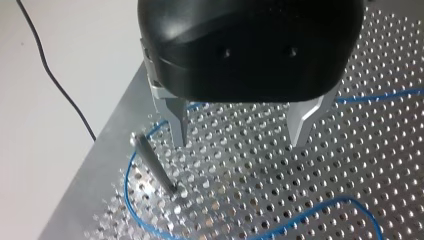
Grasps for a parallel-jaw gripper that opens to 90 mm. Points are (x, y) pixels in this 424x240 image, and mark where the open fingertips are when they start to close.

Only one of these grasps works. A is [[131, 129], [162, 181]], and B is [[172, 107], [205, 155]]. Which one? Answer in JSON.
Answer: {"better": "A", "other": "misses"}

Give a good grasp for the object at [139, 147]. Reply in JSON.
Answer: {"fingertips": [[132, 167], [166, 147]]}

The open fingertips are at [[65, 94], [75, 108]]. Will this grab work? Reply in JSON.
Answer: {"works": false, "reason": "too_narrow"}

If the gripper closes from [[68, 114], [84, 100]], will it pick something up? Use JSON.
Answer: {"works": true}

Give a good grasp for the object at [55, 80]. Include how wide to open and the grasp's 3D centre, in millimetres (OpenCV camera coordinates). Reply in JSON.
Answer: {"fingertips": [[60, 107], [79, 95]], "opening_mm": 29, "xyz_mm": [-199, -38, 418]}

